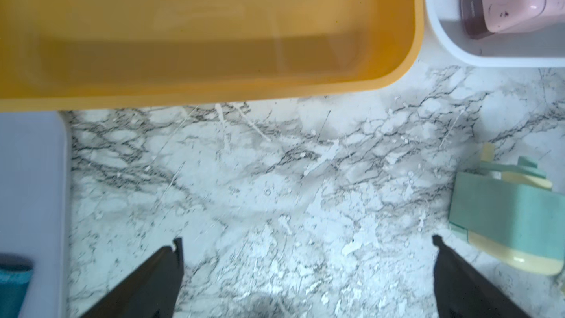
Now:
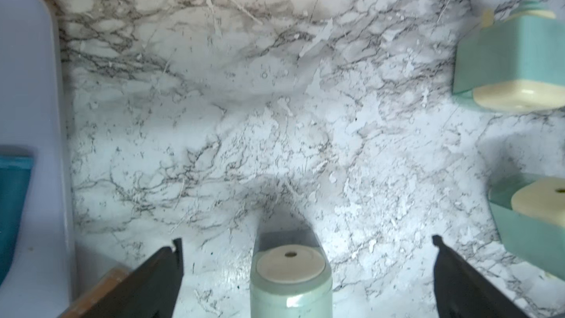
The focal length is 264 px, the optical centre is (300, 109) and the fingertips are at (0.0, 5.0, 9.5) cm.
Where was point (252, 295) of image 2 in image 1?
out of view
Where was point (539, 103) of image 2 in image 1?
[529, 269]
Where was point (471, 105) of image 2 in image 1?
[465, 235]
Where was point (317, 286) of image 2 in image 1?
out of view
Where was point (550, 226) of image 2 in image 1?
out of view
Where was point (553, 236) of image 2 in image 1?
out of view
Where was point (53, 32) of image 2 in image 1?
[66, 146]
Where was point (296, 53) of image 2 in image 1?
[301, 172]
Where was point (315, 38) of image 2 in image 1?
[320, 157]
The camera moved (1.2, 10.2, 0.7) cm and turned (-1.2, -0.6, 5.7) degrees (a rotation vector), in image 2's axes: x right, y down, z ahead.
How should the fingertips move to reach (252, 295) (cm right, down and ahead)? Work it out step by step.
Same point in image 1: out of view, so can't triangulate
Depth by eye ≈ 16.6 cm
Right of the camera ≈ -3.0 cm
Down from the camera ≈ 11.0 cm
Offset = (right, down, depth) − fingertips = (-3.0, 11.0, 16.6) − (0.0, 5.0, 9.5) = (-3.0, 6.0, 7.1) cm
Between the fingers? no
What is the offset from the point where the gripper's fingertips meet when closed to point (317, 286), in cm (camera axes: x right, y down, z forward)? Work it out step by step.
Same point in image 1: out of view, so can't triangulate
Depth by eye ≈ 15.8 cm
Right of the camera ≈ 1.0 cm
Down from the camera ≈ 9.9 cm
Offset = (right, down, depth) − fingertips = (1.0, 9.9, 15.8) − (0.0, 5.0, 9.5) = (1.0, 4.9, 6.3) cm
Between the fingers? no
